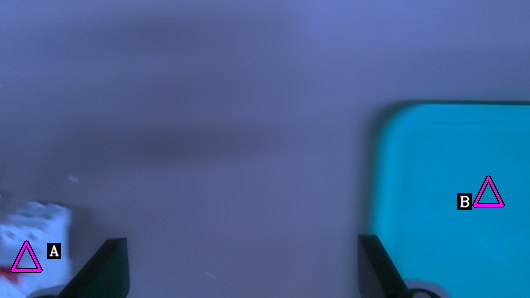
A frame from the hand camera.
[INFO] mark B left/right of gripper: Right
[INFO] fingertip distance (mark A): 24.6 centimetres
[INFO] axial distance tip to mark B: 19.1 centimetres
